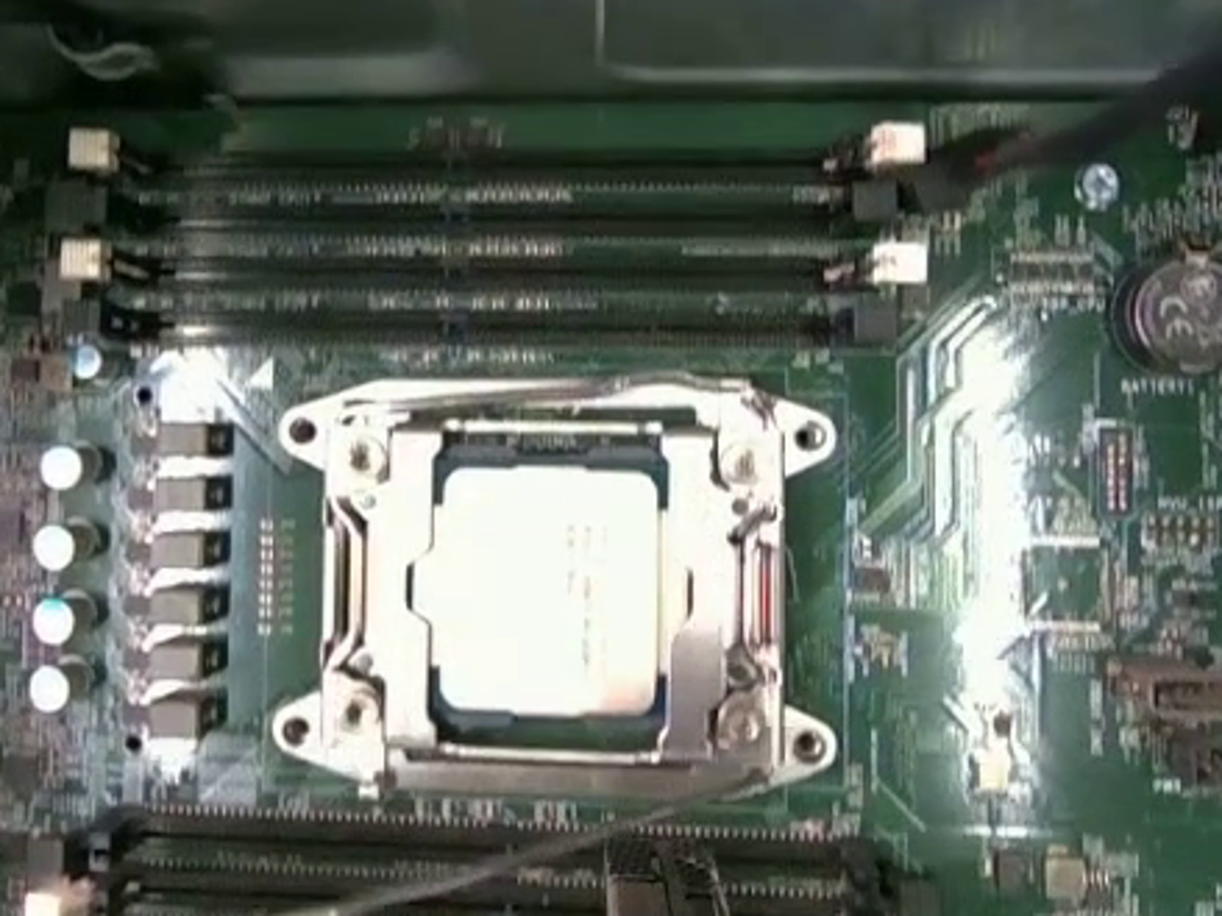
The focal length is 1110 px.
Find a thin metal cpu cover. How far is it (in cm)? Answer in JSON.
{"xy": [744, 625], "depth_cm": 19.5}
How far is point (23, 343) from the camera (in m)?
0.216
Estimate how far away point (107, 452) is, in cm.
21.3
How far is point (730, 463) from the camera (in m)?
0.198
